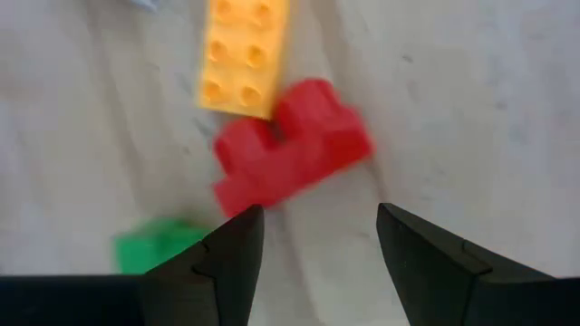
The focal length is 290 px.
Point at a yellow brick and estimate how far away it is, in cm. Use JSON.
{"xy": [243, 55], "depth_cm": 11.7}
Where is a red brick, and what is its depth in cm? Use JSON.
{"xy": [290, 145], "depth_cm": 11.8}
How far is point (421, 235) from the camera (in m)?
0.075
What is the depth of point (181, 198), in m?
0.150
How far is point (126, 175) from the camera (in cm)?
15.3
